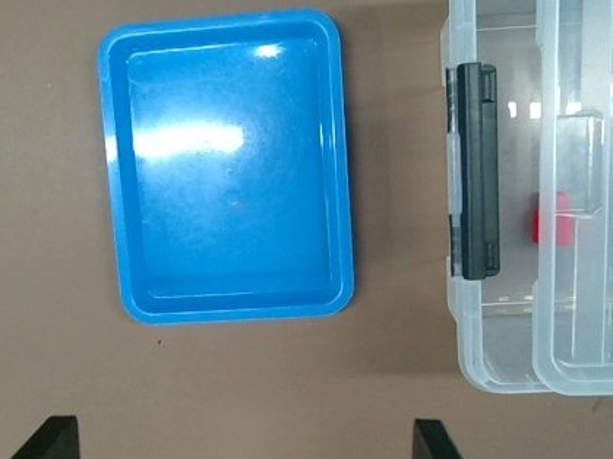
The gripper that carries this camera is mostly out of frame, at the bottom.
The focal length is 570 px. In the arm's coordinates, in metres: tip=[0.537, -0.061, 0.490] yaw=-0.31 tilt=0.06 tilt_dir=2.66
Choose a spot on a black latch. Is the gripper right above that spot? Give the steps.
Black latch: at (473, 82)
Where the gripper would land: (296, 258)
Gap right in the picture: about 0.151 m
Gap up in the picture: about 0.161 m
Picture right, in the arm's axes = (cos(yaw), sin(yaw)) = (cos(-0.31), sin(-0.31)) = (0.952, -0.305)
Picture up, in the arm's axes = (-sin(yaw), cos(yaw)) = (0.305, 0.952)
Move = gap right * picture right + gap up * picture up = 0.151 * (0.952, -0.305) + 0.161 * (0.305, 0.952) = (0.193, 0.107) m
Target = tip + move = (0.537, -0.061) + (0.193, 0.107) = (0.730, 0.046) m
Length of the move = sqrt(0.193^2 + 0.107^2) = 0.221 m
Lined up (within 0.02 m)? 0.221 >= 0.02, so no
